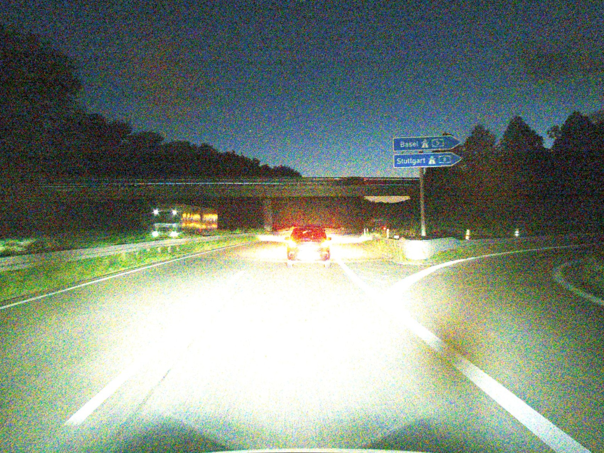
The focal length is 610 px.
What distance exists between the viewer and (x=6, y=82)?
41.3 m

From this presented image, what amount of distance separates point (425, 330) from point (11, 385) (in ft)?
18.6

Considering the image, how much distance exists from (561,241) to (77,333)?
1686 inches

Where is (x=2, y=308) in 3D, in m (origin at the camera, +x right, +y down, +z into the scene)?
(-5.26, 1.38, 10.64)

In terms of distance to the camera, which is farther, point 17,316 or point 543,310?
point 543,310

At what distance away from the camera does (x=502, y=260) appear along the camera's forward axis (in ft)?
93.6

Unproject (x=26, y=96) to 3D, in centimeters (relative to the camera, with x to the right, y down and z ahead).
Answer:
(-2194, -986, 4815)

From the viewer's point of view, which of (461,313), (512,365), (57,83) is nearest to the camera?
(512,365)

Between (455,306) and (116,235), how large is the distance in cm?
1380

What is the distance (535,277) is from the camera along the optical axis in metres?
20.1

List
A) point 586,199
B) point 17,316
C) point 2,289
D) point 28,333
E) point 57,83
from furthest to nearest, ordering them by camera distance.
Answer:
1. point 586,199
2. point 57,83
3. point 2,289
4. point 17,316
5. point 28,333

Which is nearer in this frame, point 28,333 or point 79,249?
point 28,333

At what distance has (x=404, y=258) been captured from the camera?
26.8 metres

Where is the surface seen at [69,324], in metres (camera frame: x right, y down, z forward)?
(-3.48, 1.40, 9.09)

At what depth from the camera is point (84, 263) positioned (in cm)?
1820

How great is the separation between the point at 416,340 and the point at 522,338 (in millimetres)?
1562

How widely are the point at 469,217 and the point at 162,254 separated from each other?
97.4 ft

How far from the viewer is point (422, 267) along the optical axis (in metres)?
23.8

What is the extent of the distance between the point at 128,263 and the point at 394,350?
1653 centimetres

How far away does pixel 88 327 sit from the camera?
8826mm

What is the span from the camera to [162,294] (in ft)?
43.5

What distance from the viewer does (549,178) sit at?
57.3 m

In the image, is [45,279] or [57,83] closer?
[45,279]
